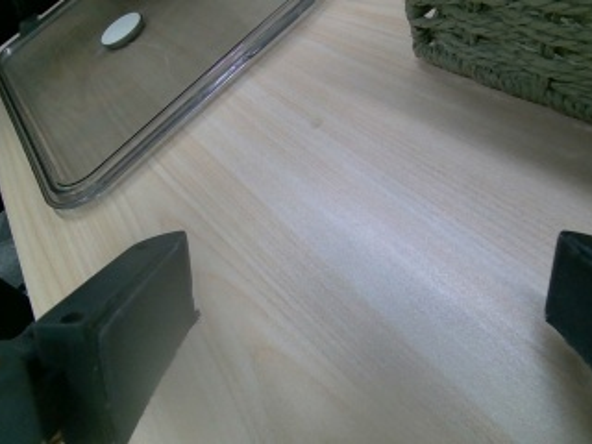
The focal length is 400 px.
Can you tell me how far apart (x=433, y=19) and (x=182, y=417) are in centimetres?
16.8

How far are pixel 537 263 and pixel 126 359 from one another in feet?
0.349

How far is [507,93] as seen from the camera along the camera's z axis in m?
0.143

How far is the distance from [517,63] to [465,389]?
0.350 ft

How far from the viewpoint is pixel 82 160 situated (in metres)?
0.246

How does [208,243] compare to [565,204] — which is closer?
[565,204]

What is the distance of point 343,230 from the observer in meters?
0.144

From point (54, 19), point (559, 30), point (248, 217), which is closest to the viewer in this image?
point (559, 30)

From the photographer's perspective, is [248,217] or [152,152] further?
[152,152]

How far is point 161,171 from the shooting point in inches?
8.24

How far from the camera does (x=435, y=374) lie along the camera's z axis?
4.23 inches

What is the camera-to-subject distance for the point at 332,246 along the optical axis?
0.469 feet

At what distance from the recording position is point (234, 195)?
0.178 meters

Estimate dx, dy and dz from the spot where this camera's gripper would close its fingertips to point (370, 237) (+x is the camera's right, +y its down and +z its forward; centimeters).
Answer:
(0.7, -0.1, 2.7)

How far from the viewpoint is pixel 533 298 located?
10.6 cm

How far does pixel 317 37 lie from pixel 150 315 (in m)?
0.183

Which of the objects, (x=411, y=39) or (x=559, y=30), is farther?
(x=411, y=39)

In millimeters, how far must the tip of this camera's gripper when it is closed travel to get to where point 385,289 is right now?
23

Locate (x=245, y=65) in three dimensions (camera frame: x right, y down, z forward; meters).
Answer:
(-0.028, -0.087, 0.225)

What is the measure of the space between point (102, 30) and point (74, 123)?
0.375 feet

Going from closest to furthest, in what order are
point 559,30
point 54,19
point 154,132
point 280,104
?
point 559,30 < point 280,104 < point 154,132 < point 54,19

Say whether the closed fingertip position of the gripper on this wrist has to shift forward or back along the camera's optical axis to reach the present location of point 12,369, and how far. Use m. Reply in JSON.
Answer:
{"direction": "back", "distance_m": 0.056}

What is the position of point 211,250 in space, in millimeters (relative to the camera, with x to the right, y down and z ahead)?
(-34, 12, 167)

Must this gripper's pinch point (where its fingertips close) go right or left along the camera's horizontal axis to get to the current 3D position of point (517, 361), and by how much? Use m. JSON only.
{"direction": "right", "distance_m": 0.039}

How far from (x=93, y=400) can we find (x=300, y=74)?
0.176 m

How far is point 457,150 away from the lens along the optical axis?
0.140m

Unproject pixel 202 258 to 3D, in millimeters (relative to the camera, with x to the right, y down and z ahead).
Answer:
(-37, 15, 167)
